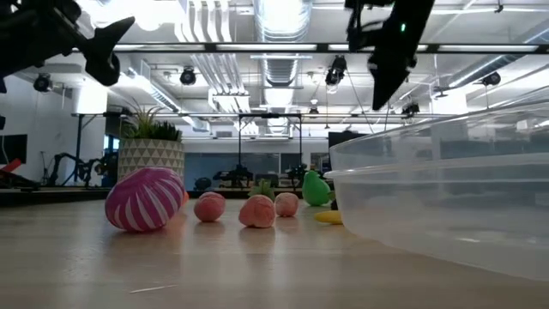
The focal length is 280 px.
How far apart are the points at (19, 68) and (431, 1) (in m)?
0.59
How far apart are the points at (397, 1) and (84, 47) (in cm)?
46.8
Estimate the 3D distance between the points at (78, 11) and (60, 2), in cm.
11.3
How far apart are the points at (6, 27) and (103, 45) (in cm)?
10.7
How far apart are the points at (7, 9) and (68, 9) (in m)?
0.07
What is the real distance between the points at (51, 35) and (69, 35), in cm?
4.1
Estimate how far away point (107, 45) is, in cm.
39.4
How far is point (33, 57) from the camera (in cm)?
37.6
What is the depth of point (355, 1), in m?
0.43
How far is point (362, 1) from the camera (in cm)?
43.1
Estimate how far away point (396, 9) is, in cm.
42.6
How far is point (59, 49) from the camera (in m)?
0.37
